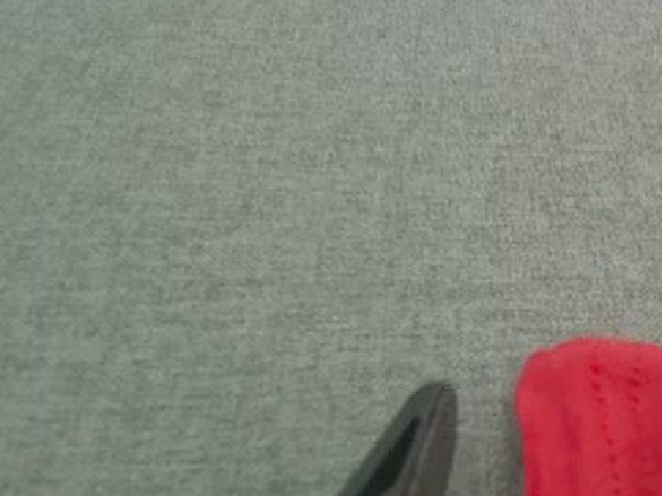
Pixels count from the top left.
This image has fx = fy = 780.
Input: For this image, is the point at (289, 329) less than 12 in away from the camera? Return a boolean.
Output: True
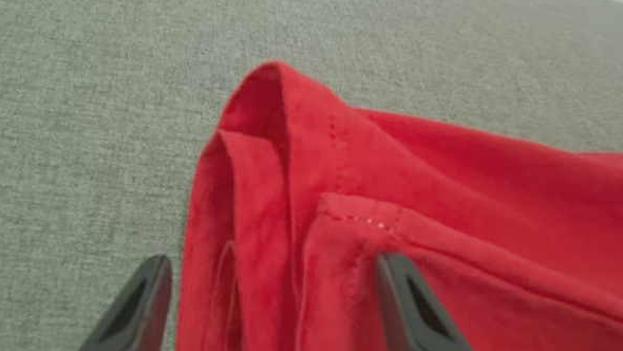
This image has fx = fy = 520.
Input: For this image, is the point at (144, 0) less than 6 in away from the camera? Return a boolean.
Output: False
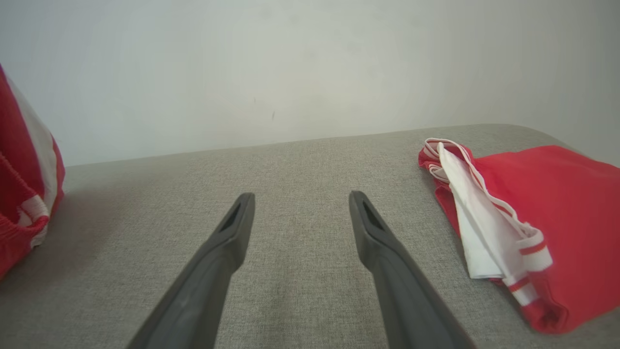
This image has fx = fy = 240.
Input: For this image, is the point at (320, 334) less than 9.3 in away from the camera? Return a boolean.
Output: True
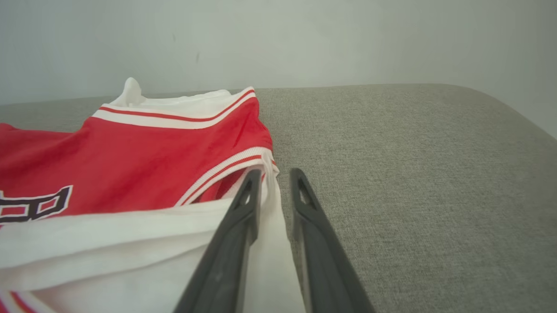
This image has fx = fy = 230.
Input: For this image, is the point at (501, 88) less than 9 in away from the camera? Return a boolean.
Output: False
